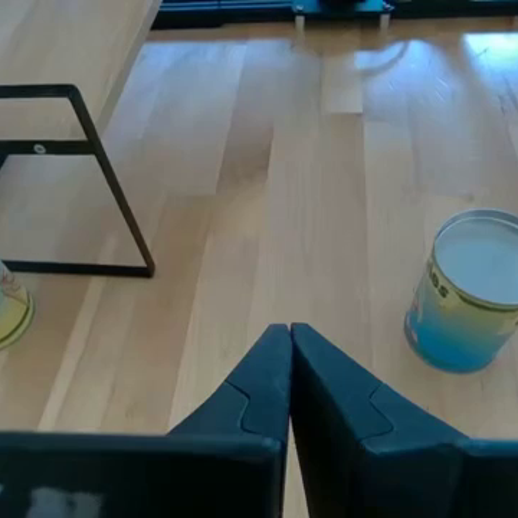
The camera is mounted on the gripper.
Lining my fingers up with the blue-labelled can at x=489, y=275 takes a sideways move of 5.1 inches to the right.
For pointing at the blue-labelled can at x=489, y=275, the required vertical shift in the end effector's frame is down.
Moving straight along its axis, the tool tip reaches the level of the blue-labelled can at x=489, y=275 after 5.9 inches.
